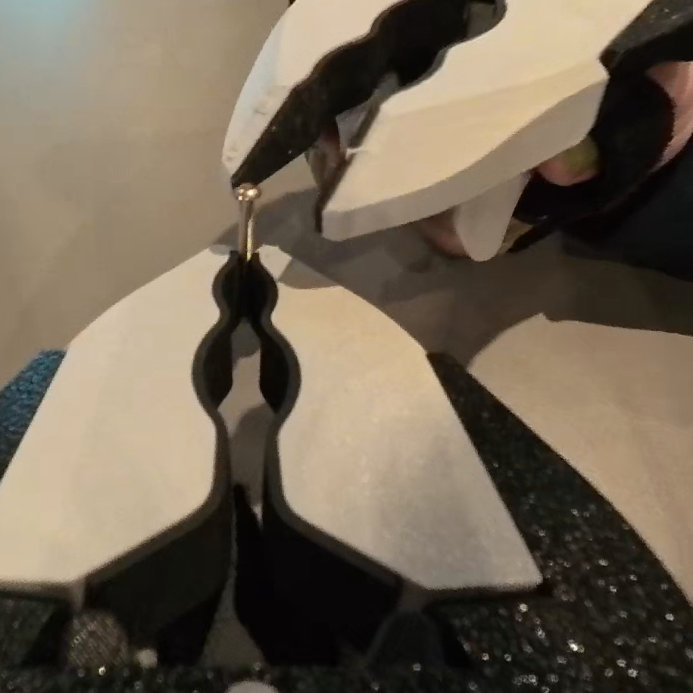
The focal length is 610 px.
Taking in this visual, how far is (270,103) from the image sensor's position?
11.4 cm

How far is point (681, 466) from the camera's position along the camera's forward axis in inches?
7.84

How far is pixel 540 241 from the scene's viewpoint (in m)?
0.247

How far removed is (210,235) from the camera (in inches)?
8.74

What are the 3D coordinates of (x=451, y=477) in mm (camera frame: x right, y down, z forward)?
(12, 16, 80)

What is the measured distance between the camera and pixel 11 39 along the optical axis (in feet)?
0.909

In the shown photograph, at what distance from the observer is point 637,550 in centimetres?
7.6

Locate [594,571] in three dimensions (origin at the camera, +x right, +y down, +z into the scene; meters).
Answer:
(0.025, 0.023, 0.073)

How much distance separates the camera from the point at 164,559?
67 millimetres

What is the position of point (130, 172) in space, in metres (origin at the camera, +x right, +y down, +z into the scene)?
(-0.090, -0.073, 0.234)

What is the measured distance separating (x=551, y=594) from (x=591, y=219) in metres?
0.195

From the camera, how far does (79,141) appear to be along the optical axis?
0.788 feet

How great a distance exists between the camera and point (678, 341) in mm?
227
